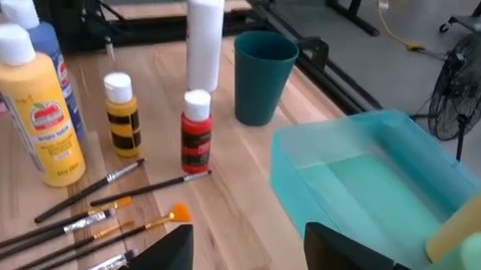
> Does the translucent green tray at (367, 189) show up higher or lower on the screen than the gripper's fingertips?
The translucent green tray at (367, 189) is higher in the camera image.
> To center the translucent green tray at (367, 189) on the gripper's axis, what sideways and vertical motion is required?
The gripper should go 0.167 m to the right and 0.097 m down.
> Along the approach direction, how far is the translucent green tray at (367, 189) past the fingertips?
About 0.275 m along the axis.
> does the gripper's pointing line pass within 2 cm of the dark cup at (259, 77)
No
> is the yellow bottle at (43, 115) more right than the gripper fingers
No
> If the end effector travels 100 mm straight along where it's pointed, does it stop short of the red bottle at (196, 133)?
Yes
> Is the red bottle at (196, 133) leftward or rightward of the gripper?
Looks like left.
